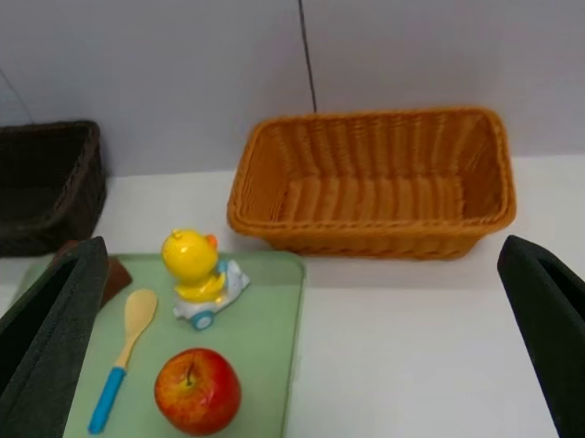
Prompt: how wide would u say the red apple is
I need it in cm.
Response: I'd put it at 8.0 cm.

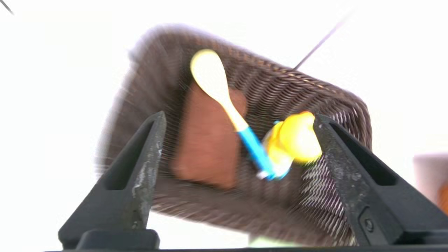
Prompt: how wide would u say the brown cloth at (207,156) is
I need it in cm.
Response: I'd put it at 8.0 cm.

